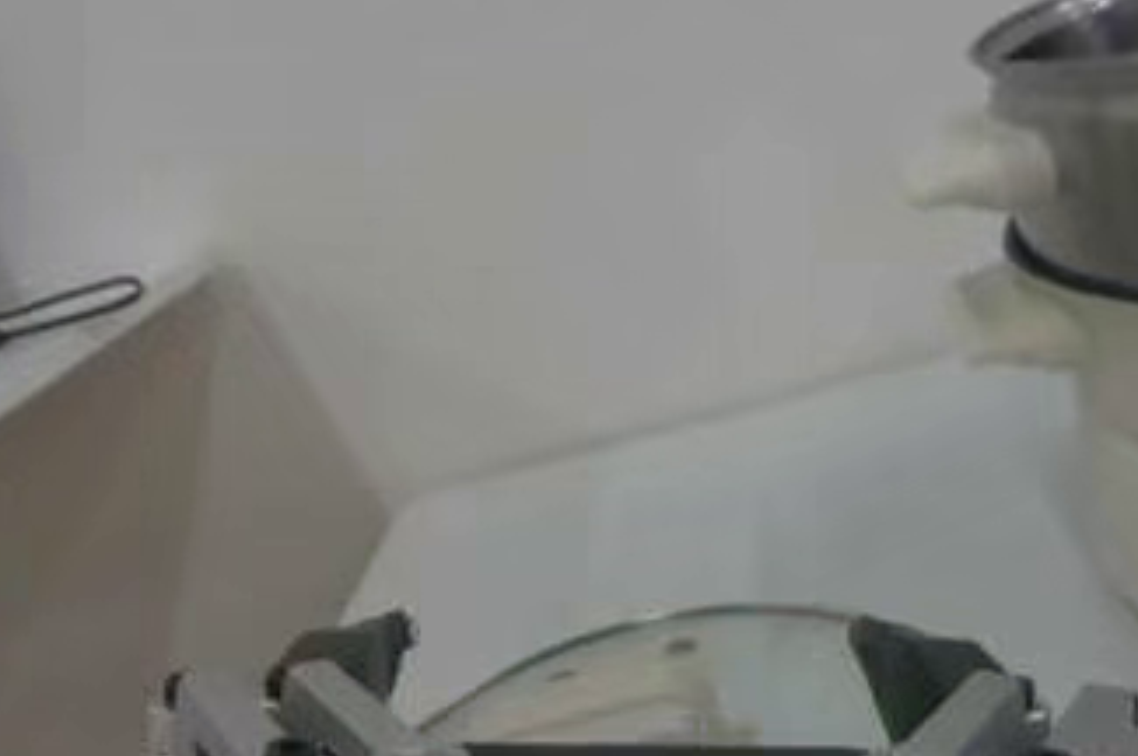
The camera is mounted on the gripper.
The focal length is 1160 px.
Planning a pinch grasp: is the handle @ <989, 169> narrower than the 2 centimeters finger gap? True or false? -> false
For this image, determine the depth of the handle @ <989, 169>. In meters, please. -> 0.373 meters
